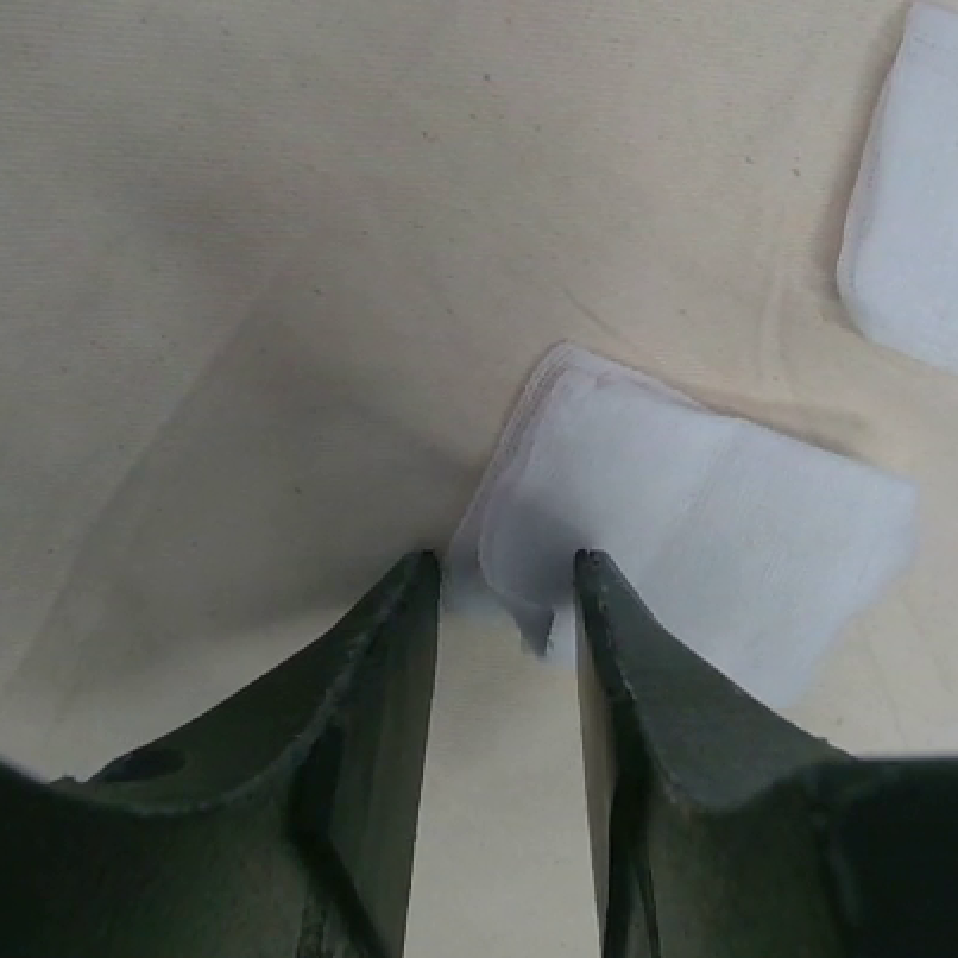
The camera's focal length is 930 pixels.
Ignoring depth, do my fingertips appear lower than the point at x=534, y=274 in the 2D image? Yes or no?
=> Yes.
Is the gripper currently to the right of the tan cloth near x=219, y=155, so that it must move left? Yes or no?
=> Yes
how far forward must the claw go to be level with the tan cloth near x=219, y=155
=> Estimated 0.020m.
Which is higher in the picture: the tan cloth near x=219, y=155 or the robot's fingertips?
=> In the picture, the tan cloth near x=219, y=155 appears higher than the robot's fingertips.
